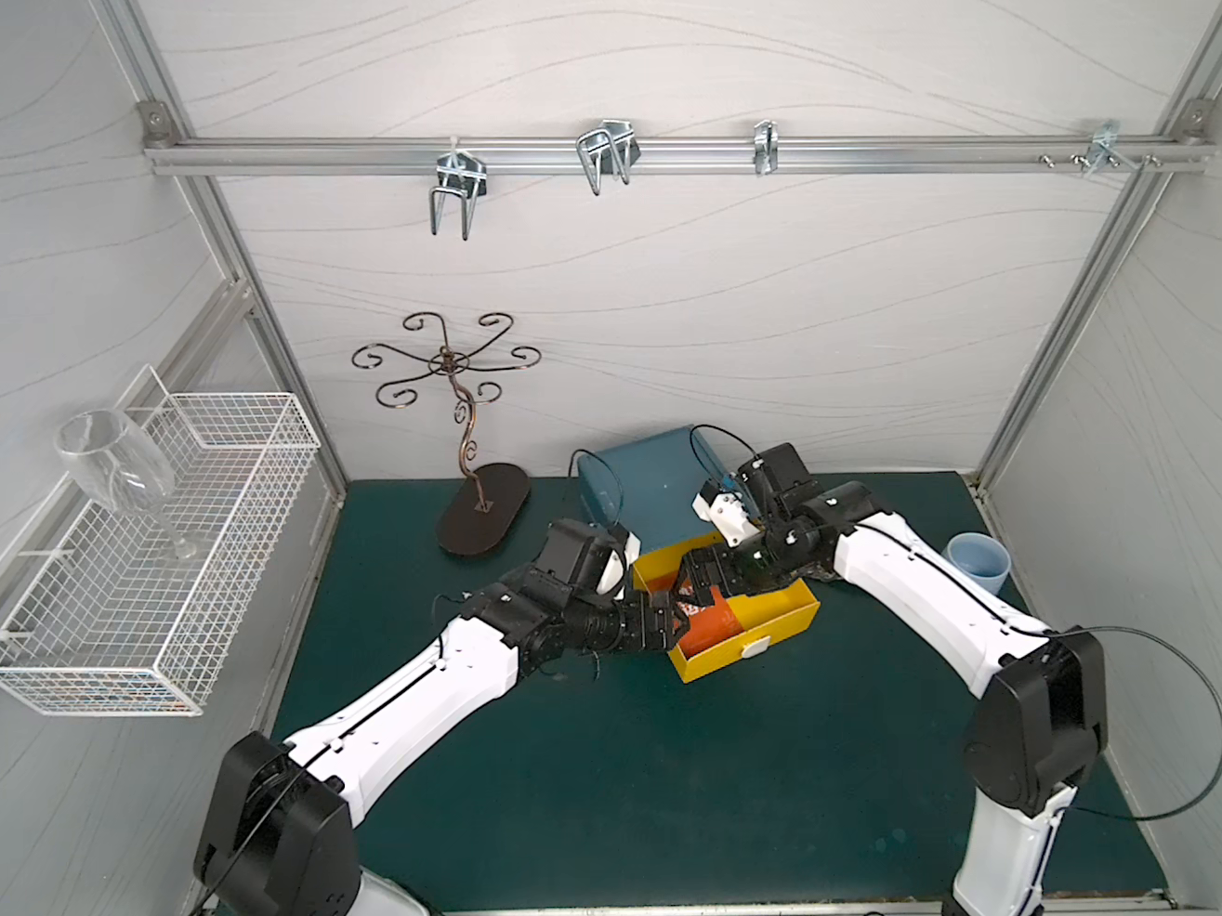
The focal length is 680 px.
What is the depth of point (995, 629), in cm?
52.7
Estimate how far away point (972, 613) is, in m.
0.543
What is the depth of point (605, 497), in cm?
91.3
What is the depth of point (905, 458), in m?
1.166
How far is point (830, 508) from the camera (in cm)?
63.9
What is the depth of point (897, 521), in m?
0.624
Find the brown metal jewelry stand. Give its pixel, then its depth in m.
(487, 500), 1.170 m
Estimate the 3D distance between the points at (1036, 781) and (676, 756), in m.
0.491
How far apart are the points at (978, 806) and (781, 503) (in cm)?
32.4
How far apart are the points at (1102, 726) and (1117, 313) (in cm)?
70.2
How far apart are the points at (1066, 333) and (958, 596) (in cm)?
69.8
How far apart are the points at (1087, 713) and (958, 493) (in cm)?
80.1
